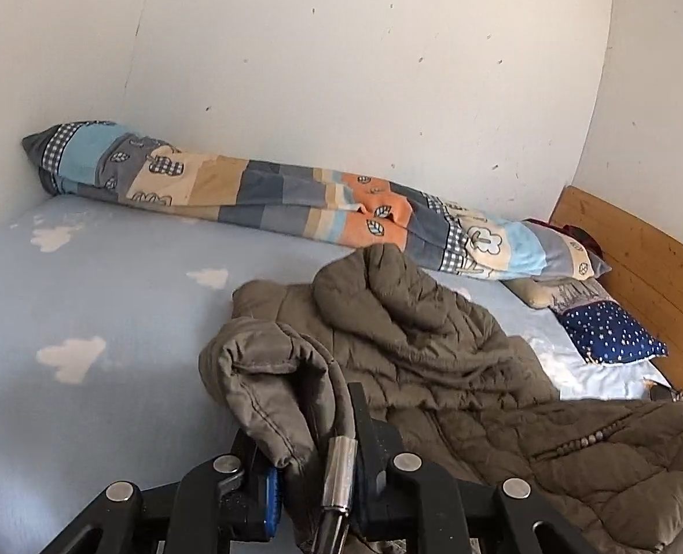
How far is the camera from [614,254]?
110.2 centimetres

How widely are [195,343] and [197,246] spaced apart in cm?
34.2

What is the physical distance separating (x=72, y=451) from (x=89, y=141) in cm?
82.0

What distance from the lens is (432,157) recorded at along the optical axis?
137.5cm

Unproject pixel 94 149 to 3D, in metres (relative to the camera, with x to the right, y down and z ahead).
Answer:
(-0.635, -0.349, 0.722)

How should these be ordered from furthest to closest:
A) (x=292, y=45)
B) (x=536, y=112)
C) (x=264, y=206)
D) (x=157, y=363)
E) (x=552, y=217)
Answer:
(x=552, y=217), (x=536, y=112), (x=292, y=45), (x=264, y=206), (x=157, y=363)

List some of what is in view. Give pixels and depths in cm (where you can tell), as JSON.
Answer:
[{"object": "rolled patchwork quilt", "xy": [261, 194], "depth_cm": 89.2}, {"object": "bed", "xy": [30, 321], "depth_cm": 36.9}, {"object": "coat", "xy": [434, 356]}]

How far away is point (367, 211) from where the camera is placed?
0.969 meters

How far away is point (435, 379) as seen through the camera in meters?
0.392

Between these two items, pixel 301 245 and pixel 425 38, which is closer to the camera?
pixel 301 245

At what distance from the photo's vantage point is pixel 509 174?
1.435 meters

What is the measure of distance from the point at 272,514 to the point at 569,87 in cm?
188.9

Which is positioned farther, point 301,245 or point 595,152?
point 595,152

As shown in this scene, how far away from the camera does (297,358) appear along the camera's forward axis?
99 millimetres

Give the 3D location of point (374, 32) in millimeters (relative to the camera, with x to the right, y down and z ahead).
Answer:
(142, -938, 1121)

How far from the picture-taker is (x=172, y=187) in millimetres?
822

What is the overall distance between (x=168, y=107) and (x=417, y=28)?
3.335ft

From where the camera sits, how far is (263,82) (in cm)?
117.4
